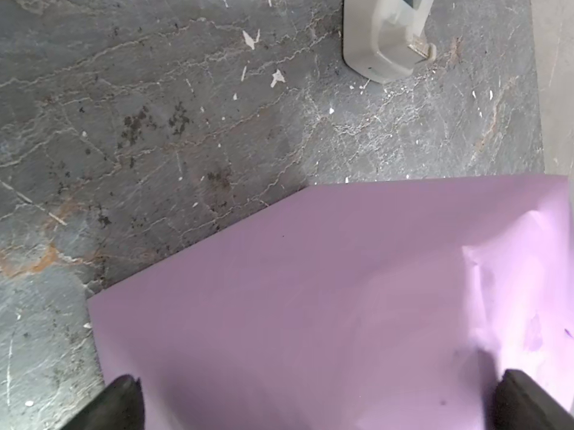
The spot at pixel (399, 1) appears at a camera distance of 23.9 cm.
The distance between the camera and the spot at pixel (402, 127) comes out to 30.5 cm.
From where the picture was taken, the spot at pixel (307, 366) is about 8.3 cm away.
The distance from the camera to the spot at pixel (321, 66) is 24.1 cm.
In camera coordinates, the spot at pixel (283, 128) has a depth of 22.4 cm.
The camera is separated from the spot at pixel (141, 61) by 17.0 cm.
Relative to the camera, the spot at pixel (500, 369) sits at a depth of 9.2 cm.
